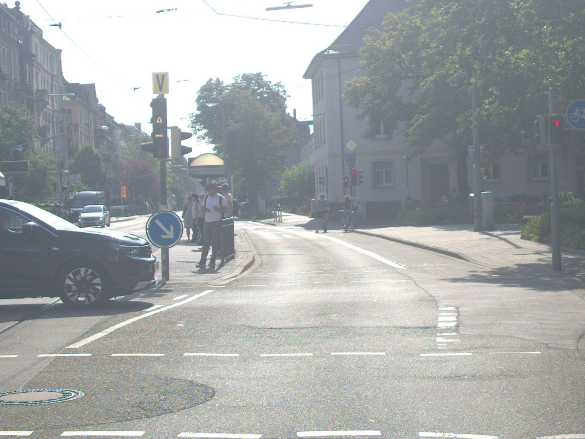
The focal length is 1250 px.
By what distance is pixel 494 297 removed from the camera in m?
18.2

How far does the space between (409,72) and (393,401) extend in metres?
62.2

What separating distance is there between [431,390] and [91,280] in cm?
837

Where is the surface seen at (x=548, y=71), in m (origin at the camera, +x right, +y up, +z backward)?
(6.05, 3.46, -29.59)

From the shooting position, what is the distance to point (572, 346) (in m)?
12.2

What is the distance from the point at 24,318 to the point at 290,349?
500 cm

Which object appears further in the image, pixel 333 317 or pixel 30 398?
pixel 333 317

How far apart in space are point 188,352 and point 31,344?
75.7 inches

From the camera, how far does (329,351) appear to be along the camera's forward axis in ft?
40.1

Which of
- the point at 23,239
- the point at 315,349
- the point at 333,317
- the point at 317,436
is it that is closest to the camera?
the point at 317,436

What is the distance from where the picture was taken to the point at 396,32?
7281cm

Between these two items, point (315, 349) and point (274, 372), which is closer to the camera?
point (274, 372)

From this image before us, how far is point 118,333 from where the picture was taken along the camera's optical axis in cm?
1398

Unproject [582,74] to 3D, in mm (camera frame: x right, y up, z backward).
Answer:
(6687, 3305, -28870)

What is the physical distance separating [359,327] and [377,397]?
503 cm

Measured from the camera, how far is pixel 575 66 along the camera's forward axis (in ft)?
97.9

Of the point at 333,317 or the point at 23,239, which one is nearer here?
the point at 333,317

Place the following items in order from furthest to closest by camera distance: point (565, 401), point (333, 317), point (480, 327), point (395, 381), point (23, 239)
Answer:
point (23, 239)
point (333, 317)
point (480, 327)
point (395, 381)
point (565, 401)

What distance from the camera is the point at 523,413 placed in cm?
873

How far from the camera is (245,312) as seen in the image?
16373mm

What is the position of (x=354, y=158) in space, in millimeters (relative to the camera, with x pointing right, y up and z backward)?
(3843, 3737, -77901)

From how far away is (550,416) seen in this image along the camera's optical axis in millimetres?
8575

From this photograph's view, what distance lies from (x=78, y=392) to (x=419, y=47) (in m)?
59.1
